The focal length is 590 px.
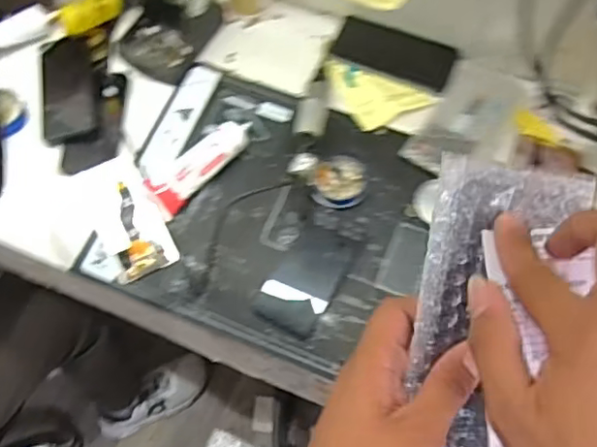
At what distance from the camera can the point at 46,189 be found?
2.357 feet

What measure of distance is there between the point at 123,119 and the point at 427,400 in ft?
1.94

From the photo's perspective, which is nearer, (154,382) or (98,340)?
(98,340)

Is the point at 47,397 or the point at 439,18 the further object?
the point at 47,397

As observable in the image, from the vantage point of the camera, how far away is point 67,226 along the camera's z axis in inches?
27.83

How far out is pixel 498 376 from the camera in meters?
0.27

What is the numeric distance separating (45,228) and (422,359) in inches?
21.27

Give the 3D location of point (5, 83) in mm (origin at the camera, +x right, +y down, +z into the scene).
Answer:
(-372, -175, 747)

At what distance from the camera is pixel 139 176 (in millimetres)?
727

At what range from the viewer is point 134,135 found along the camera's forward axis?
75.9cm

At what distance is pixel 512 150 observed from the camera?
0.77m

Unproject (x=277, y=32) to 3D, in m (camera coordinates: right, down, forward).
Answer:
(-0.033, -0.249, 0.839)

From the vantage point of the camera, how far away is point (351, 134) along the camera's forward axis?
776 millimetres

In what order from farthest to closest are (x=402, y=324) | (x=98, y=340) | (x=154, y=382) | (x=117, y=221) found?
1. (x=154, y=382)
2. (x=98, y=340)
3. (x=117, y=221)
4. (x=402, y=324)

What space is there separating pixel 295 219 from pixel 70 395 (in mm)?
892

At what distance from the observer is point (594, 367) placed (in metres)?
0.25

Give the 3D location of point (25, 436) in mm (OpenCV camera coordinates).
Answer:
(-653, 506, 1297)

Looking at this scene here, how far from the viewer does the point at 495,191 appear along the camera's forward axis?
0.33 meters

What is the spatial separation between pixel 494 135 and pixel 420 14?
20.2 cm

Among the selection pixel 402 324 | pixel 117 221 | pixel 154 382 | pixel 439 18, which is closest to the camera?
pixel 402 324

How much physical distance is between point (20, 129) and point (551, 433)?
0.72 metres

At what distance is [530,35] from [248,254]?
0.45 metres

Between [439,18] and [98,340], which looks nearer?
[439,18]
